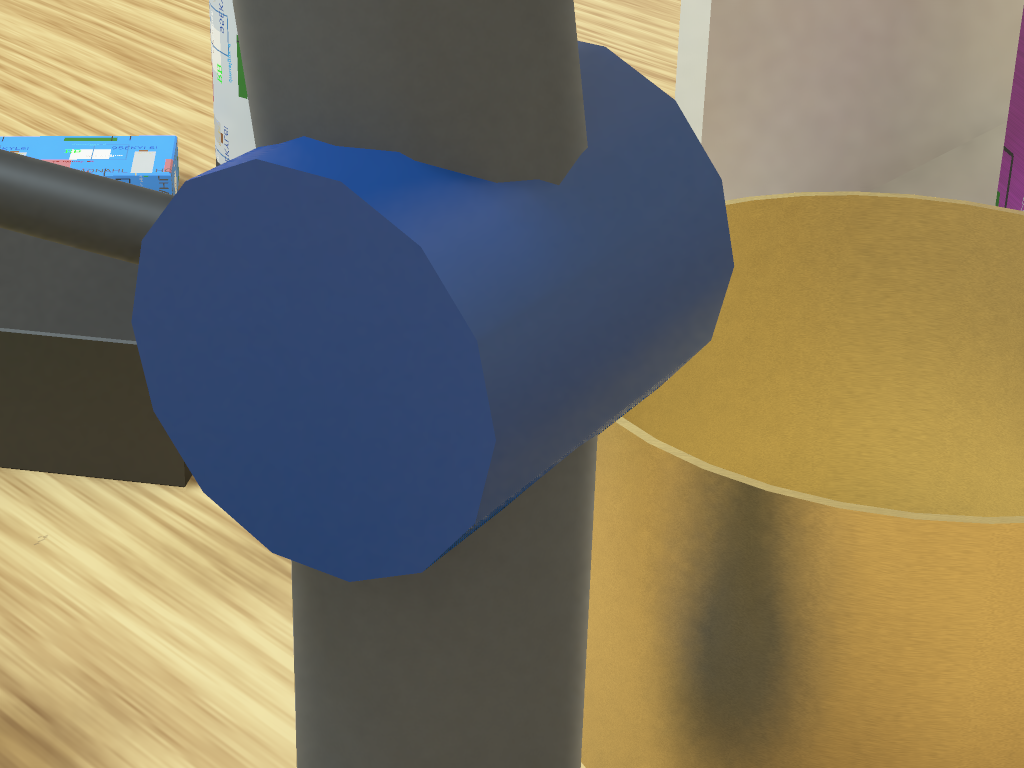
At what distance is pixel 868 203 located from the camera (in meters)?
0.664

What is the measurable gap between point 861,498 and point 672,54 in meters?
0.477

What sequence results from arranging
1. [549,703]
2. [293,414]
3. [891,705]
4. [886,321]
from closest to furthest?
[293,414] < [549,703] < [891,705] < [886,321]

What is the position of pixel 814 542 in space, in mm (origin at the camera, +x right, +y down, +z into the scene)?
(71, 37, 500)

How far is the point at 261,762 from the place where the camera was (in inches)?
23.15

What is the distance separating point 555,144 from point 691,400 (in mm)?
296

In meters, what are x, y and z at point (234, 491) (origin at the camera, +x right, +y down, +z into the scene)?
(-0.054, 0.021, 0.412)

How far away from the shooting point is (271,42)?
0.382 metres

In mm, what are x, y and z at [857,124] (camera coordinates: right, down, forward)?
(148, -111, 906)

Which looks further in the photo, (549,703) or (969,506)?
(969,506)

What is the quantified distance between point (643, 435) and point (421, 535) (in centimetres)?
14.3

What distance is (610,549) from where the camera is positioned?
1.791 ft

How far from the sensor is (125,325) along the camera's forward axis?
70.6 cm

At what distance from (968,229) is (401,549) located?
0.324 meters

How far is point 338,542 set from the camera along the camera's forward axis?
40.1 cm

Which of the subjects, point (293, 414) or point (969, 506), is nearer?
point (293, 414)

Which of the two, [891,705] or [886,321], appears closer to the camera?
[891,705]

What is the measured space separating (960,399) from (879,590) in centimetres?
19.8

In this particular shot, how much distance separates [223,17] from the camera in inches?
32.89

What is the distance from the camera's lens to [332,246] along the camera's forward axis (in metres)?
0.373

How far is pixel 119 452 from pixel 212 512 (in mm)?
40

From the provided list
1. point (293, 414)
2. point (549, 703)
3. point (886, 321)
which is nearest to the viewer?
point (293, 414)

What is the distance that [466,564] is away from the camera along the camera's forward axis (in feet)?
1.365
